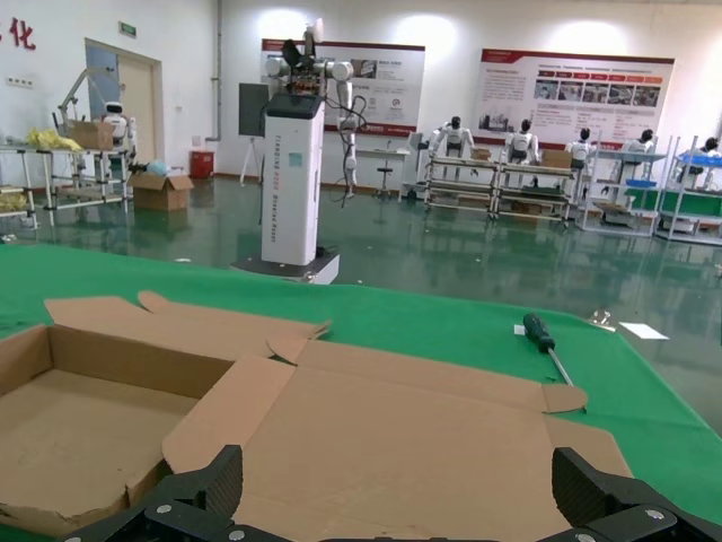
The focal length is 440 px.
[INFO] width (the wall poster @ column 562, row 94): 113.9cm
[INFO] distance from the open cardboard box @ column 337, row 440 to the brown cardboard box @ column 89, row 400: 27.4cm
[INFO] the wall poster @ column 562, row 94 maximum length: 245.8cm
